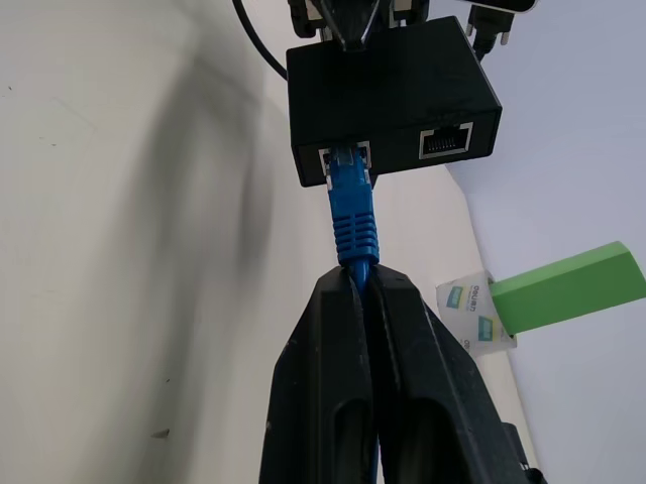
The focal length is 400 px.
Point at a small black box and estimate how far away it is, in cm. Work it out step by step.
Pixel: (414, 96)
Endpoints: (290, 117), (487, 83)
Apparent size = √((487 − 290)² + (117 − 83)²) = 200 px
Actual size ≈ 6.3 cm
Distance from the camera = focal length × actual size / apparent size = 400 × 6.3 / 200 = 12.6 cm
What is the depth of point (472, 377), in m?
0.065
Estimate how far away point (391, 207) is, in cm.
44.0
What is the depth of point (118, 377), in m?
0.130
